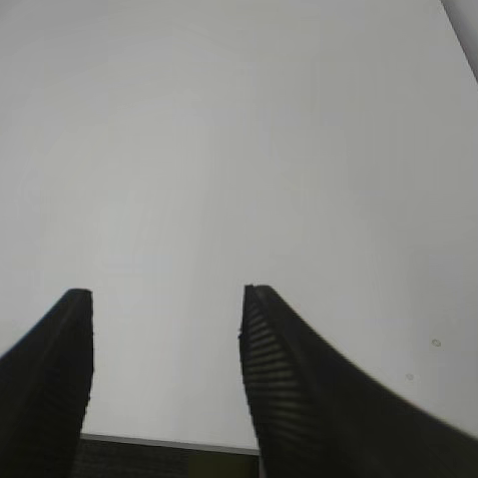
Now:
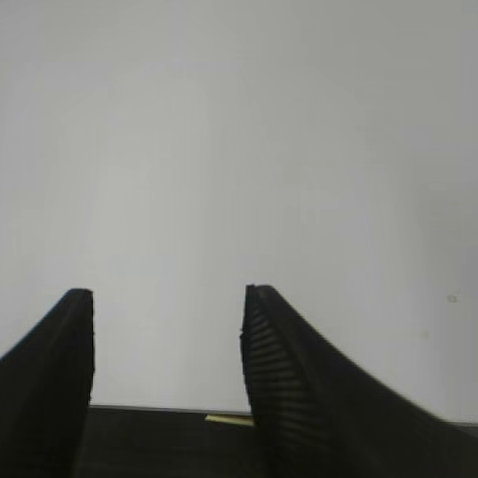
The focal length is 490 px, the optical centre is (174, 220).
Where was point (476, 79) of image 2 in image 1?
[466, 129]
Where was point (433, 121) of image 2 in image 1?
[425, 166]
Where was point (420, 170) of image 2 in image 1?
[412, 211]
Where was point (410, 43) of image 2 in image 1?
[403, 94]
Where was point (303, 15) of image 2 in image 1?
[302, 64]
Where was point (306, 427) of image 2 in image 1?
on the gripper
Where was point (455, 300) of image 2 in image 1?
[446, 336]
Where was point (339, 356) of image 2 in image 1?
on the gripper
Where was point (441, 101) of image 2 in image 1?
[432, 148]
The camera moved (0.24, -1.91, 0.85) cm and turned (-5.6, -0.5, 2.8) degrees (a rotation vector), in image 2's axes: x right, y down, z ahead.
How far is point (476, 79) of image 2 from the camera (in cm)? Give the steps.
In image 1: (466, 129)
Lens distortion: small
Without the rotation = (466, 129) rotated by (5.6, 0.5, -2.8) degrees = (473, 63)
Parallax in y = 63 − 79 = -16 px
Pixels from centre = 63 − 220 = -157 px
Depth = (focal length × move down − pixels from centre × move ahead) ÷ parallax = (490 × (-1.91) − (-157) × 0.85) ÷ (-16) = (-935.9 − (-133.45)) ÷ (-16) = -802.45 ÷ (-16) = 50.2 cm
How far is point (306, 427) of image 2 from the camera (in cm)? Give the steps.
In image 1: it moves with the camera, so can't triangulate
Depth ≈ 7.5 cm
